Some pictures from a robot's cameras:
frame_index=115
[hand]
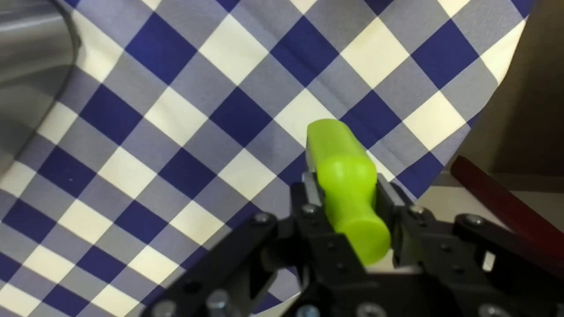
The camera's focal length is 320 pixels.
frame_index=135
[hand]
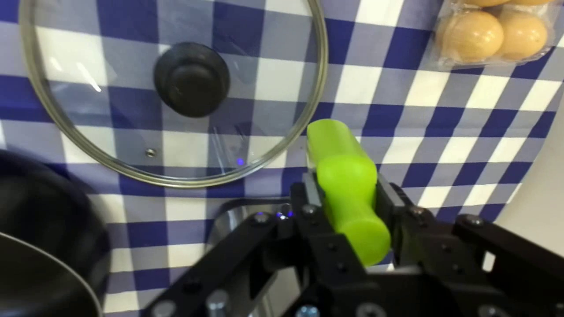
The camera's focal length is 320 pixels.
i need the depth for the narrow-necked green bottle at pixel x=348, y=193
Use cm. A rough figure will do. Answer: 15
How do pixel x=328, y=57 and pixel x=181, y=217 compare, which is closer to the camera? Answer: pixel x=328, y=57
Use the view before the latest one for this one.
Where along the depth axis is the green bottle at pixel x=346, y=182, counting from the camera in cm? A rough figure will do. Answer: 15
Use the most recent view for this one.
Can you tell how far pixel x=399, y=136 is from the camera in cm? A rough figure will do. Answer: 40
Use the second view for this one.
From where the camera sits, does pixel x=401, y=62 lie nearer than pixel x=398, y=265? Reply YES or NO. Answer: NO.
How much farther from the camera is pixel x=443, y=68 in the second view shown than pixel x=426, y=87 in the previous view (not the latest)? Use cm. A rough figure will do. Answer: 7
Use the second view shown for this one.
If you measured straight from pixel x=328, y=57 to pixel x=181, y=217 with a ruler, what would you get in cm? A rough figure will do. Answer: 24
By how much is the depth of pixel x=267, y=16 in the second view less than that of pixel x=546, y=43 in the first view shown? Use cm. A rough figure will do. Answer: 74
